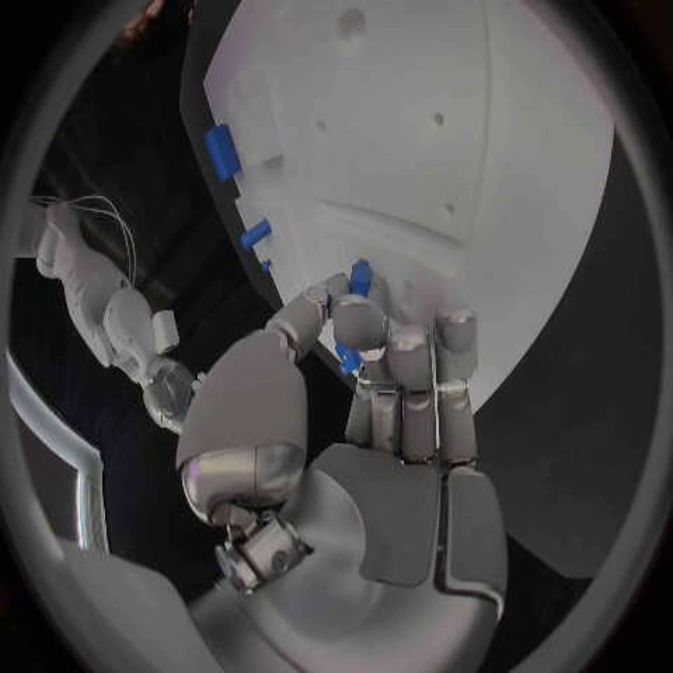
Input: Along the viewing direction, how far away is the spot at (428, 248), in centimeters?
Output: It's about 9.3 centimeters away.
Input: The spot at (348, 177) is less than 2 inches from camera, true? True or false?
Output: False.
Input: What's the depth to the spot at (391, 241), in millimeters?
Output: The spot at (391, 241) sits about 107 millimeters away.
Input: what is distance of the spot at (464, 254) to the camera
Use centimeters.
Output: That's 8.1 centimeters.
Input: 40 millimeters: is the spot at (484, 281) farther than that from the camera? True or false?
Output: True.
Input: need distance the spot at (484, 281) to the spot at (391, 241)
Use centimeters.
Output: They're about 5.5 centimeters apart.
